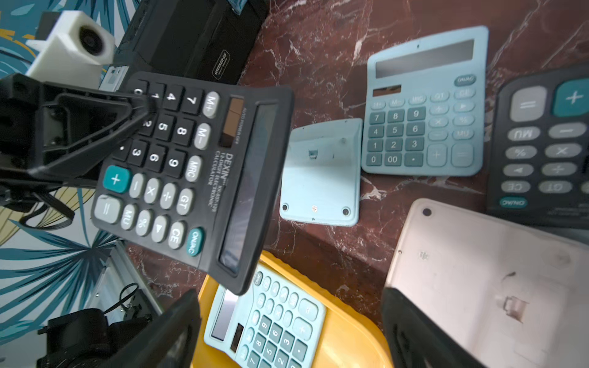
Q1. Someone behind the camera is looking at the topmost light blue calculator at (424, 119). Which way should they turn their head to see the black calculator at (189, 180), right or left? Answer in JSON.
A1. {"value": "left"}

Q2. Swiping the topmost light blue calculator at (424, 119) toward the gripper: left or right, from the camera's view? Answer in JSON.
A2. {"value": "left"}

